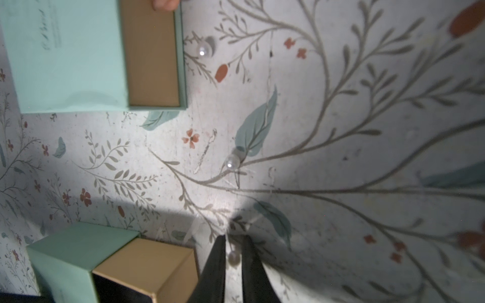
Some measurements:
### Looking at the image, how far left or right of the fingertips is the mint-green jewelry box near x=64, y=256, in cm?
Left: 11.5cm.

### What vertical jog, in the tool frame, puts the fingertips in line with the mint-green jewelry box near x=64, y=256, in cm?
Down: 2.4cm.

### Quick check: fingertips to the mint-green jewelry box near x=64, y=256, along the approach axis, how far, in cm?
0.9cm.

